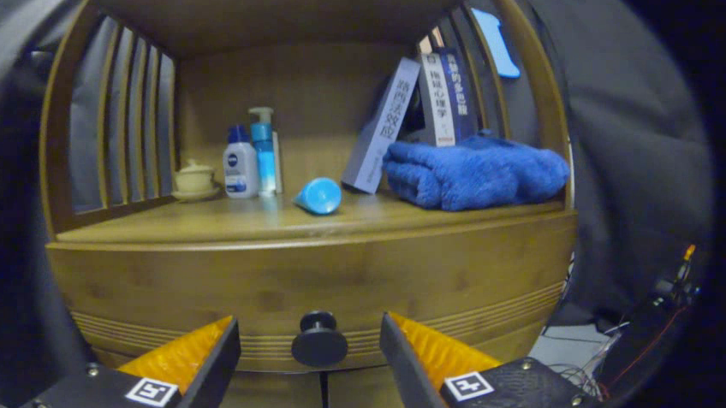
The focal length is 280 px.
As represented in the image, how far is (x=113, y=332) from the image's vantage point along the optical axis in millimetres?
158

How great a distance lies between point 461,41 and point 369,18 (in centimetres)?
17.8

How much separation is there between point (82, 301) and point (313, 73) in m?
0.592

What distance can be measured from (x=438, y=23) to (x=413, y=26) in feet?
0.192

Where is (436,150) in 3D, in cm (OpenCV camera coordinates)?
(6.8, -5.5, 24.8)

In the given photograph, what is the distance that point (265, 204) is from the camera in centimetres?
34.6

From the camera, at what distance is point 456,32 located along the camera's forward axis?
368 millimetres

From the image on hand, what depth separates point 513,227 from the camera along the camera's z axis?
0.220 meters

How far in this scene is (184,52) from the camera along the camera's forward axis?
42.0 cm

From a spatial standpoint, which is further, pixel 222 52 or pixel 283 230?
pixel 222 52

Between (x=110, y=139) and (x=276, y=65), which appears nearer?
(x=110, y=139)

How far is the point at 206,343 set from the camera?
9.8cm

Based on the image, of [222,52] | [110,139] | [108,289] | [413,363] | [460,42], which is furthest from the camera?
[222,52]

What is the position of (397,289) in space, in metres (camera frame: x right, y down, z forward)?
(0.028, 0.074, 0.204)

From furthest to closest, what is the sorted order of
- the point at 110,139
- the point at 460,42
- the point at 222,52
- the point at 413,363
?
the point at 222,52 → the point at 460,42 → the point at 110,139 → the point at 413,363

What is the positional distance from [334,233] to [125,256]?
17.3cm

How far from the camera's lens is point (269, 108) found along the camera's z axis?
0.475 meters

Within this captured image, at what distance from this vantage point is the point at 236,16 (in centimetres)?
33.9

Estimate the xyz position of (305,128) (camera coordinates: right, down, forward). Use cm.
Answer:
(-11.1, -17.4, 53.3)

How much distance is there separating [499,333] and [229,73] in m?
0.675

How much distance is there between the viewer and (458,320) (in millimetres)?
221

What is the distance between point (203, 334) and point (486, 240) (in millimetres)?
213
